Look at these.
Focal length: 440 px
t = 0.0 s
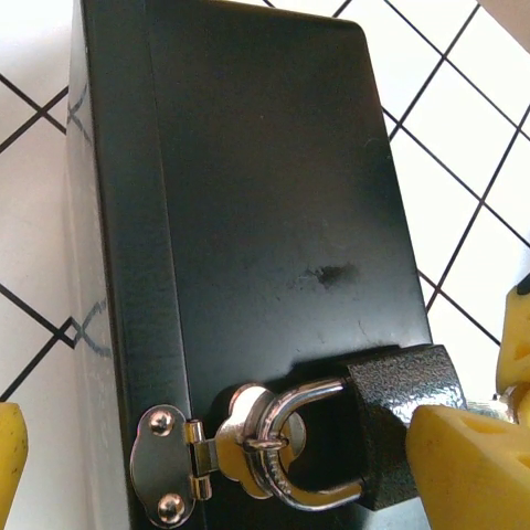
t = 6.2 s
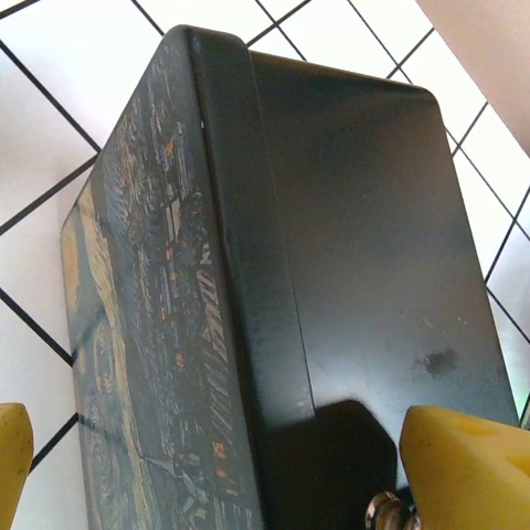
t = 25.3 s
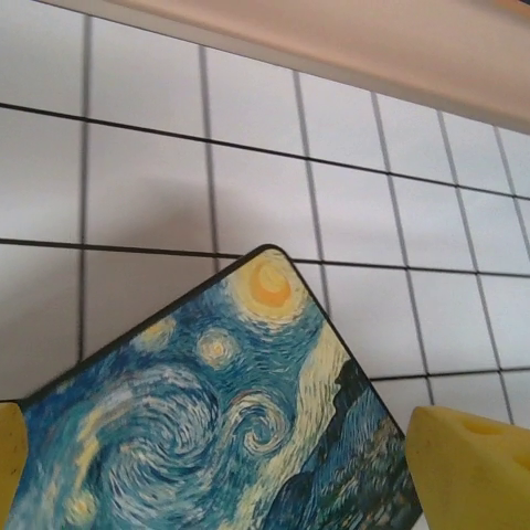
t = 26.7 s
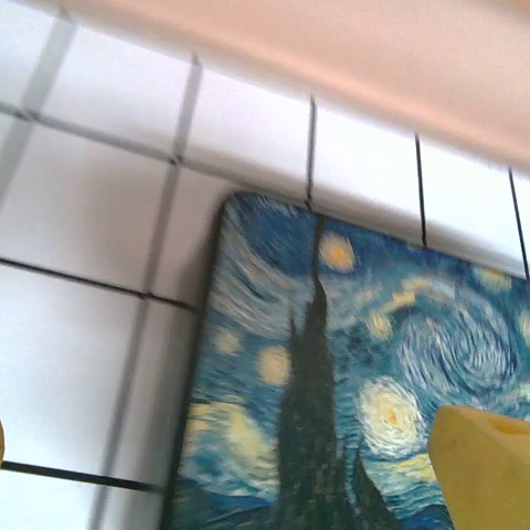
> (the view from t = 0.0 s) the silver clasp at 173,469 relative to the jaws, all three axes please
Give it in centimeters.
left: 0.9; down: 0.3; back: 0.9
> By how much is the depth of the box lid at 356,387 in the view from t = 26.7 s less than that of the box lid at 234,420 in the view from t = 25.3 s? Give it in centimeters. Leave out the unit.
3.7
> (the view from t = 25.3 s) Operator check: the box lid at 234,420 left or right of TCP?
right
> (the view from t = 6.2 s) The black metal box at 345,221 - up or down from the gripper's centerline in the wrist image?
up
